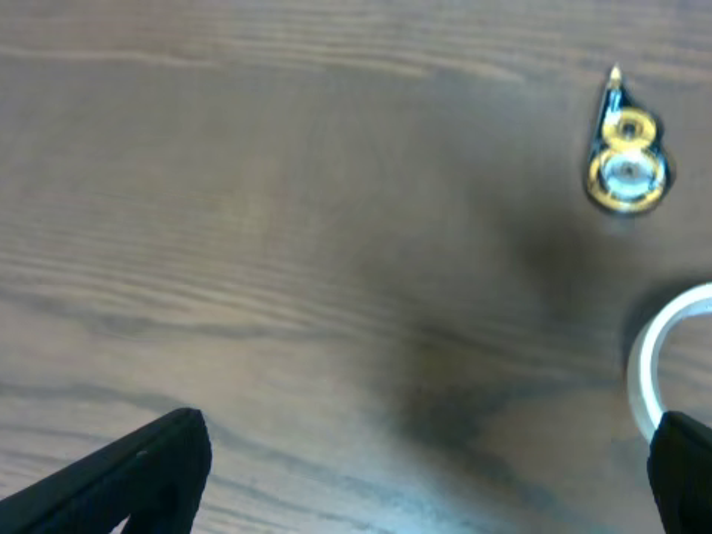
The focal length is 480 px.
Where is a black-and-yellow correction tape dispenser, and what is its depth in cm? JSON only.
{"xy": [626, 183], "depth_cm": 26.1}
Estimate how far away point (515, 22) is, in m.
0.33
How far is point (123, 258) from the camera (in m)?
0.30
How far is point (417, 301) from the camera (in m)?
0.26
